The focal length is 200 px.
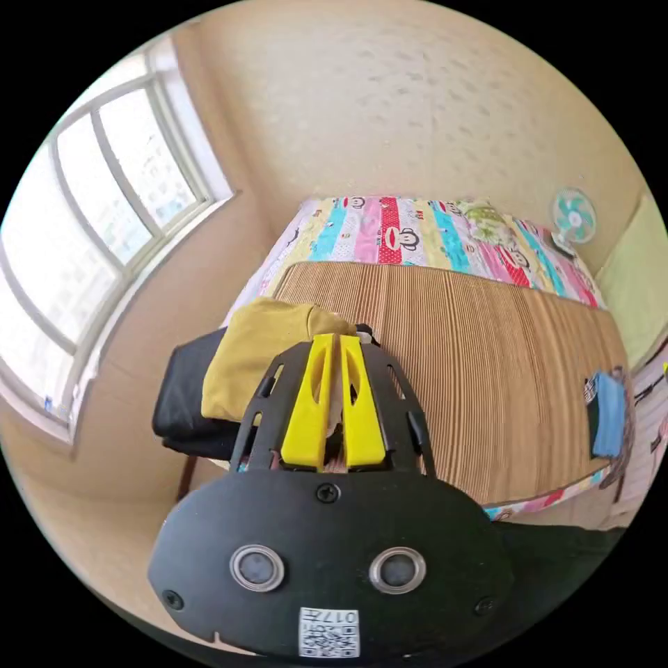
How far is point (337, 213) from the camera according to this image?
115.1 centimetres

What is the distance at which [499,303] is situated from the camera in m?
0.693

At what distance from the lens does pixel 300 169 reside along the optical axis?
1125 millimetres

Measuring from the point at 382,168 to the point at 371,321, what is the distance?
1.202 m

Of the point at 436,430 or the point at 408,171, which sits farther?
the point at 408,171

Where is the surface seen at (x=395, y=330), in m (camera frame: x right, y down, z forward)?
(0.211, -0.039, 0.691)

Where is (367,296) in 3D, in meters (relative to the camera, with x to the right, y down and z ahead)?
(0.121, -0.178, 0.776)

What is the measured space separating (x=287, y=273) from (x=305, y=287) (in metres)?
0.150

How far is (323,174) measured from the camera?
1.149 metres

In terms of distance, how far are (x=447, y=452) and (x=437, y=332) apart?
16.21 inches

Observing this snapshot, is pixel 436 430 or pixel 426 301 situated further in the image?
pixel 426 301

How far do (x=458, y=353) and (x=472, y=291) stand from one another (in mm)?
340

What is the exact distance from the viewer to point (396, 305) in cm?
74.1

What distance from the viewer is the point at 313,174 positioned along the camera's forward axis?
1.155 m

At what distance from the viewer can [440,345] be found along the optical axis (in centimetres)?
64.2

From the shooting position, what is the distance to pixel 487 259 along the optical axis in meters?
0.843

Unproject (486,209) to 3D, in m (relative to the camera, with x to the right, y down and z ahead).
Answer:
(1.047, -0.921, 0.944)

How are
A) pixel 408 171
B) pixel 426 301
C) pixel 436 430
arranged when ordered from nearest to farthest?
pixel 436 430 < pixel 426 301 < pixel 408 171

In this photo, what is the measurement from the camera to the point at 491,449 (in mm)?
440

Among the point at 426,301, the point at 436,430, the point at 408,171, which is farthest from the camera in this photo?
the point at 408,171

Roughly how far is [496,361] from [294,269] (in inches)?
37.54

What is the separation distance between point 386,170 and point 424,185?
29.4 cm

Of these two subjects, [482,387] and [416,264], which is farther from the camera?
[416,264]
